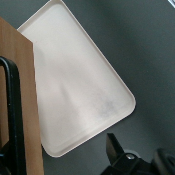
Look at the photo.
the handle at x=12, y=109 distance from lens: 123 mm
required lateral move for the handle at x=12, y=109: left
